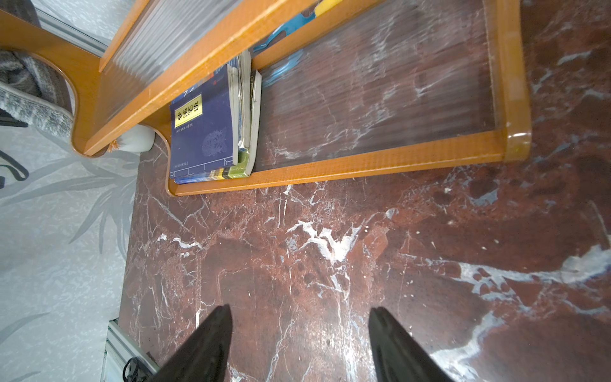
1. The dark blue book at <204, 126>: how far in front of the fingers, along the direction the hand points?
About 28.4 centimeters.
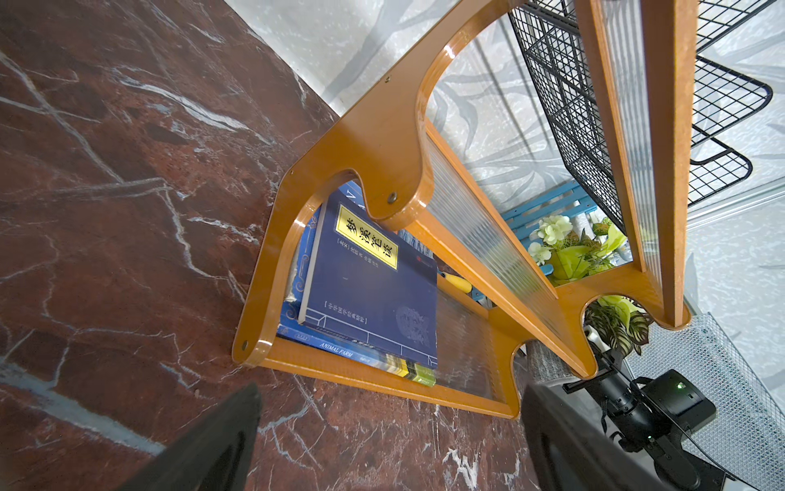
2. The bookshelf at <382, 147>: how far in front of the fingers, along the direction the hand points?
About 11.6 centimeters.
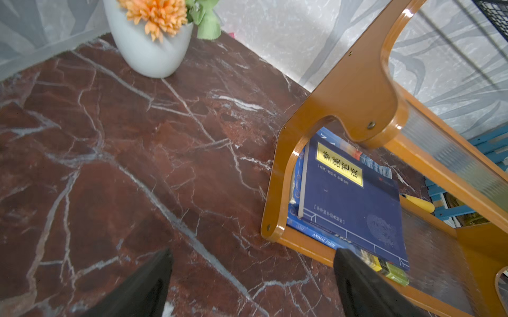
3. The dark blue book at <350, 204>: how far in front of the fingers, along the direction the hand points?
About 13.1 centimeters.
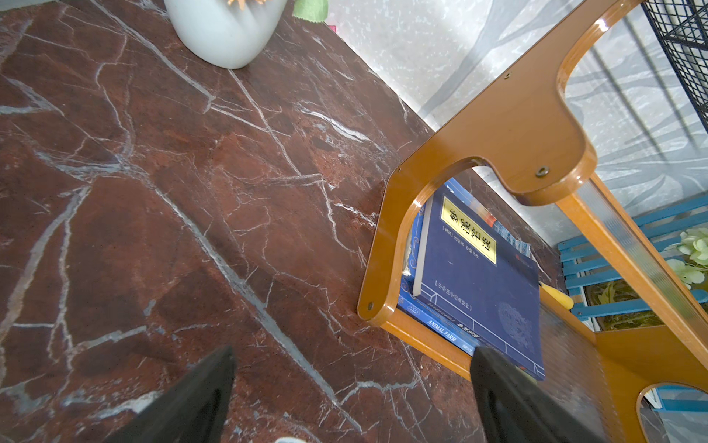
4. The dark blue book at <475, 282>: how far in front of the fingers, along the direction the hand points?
About 13.4 centimeters.
